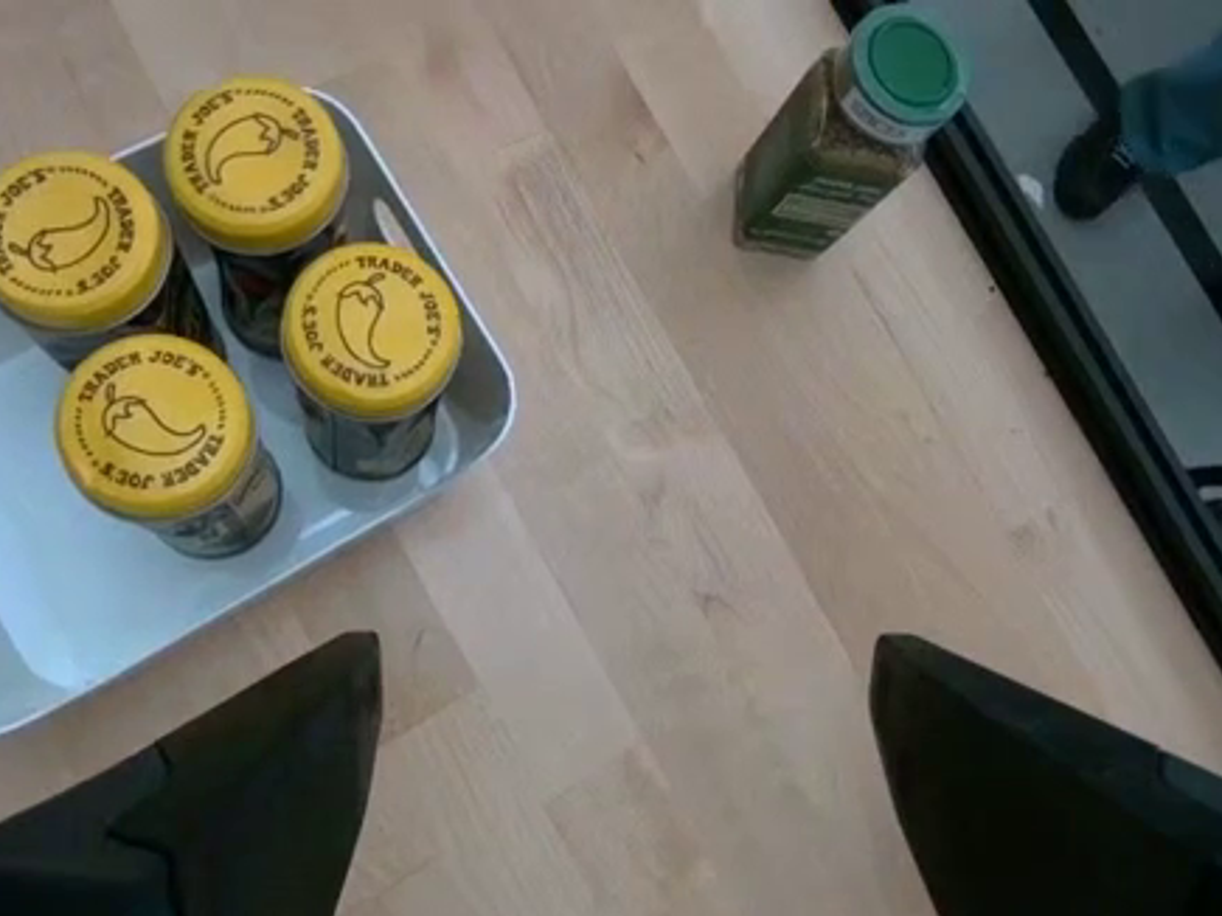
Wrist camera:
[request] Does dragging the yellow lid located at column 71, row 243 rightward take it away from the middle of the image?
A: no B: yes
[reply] A
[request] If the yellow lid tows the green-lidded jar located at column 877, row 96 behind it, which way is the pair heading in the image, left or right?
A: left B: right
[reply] A
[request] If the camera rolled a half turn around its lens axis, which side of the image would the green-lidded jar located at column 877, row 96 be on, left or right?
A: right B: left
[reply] B
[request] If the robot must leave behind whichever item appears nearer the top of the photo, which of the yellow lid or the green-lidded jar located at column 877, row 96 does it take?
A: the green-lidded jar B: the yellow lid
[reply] B
